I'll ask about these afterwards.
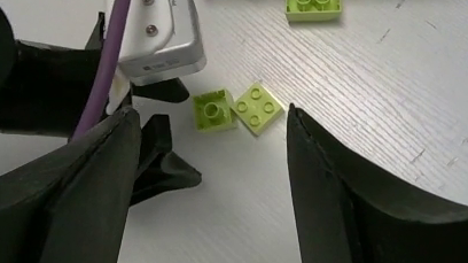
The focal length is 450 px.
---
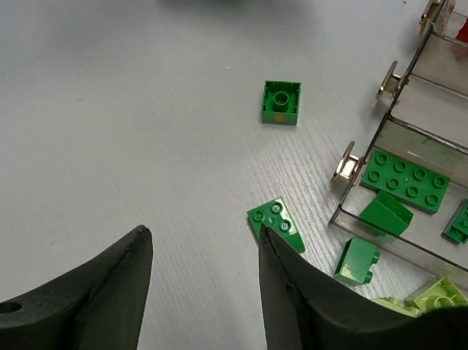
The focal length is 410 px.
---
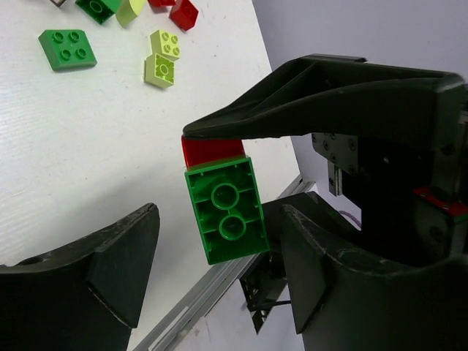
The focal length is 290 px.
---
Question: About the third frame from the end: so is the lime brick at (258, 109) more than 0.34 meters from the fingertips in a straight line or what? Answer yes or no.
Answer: no

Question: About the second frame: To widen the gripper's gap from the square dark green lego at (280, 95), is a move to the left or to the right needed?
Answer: left

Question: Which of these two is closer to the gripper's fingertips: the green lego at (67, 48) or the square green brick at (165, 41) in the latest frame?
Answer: the green lego

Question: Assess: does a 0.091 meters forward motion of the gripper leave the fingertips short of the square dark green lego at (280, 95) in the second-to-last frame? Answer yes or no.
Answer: yes

